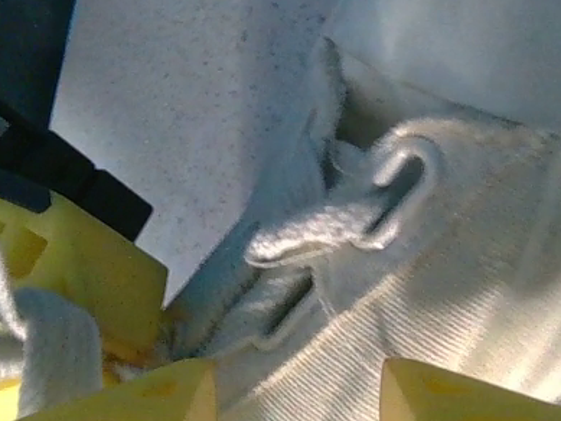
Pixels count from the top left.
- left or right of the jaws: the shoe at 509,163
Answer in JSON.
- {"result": "right"}
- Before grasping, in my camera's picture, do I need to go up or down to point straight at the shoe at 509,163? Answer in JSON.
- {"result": "up"}
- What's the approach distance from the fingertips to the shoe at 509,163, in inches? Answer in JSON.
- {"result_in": 0.5}
